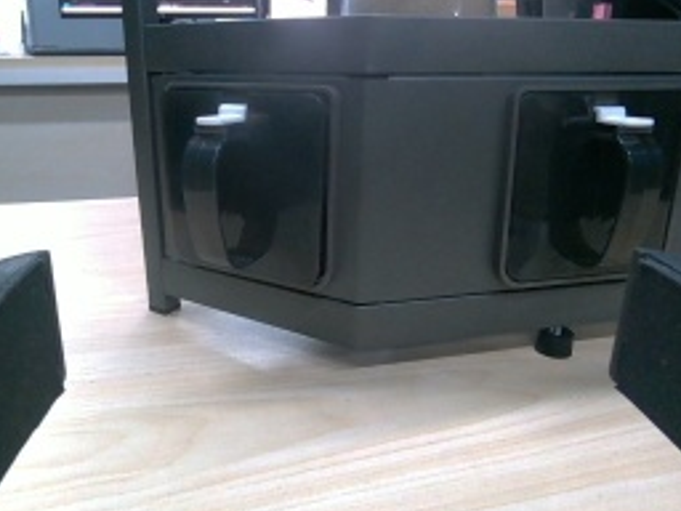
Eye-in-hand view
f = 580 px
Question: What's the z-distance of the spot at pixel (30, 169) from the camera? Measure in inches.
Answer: 55.8 inches.

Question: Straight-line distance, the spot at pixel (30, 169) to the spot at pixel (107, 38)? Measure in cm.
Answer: Best guess: 57.2 centimetres.

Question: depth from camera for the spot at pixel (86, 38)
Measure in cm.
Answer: Roughly 172.2 centimetres.

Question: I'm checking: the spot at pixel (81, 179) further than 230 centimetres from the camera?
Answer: nope

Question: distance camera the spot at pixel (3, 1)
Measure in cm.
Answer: Depth: 303.4 centimetres.

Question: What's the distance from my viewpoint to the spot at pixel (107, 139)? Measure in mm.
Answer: The spot at pixel (107, 139) sits about 1470 millimetres away.

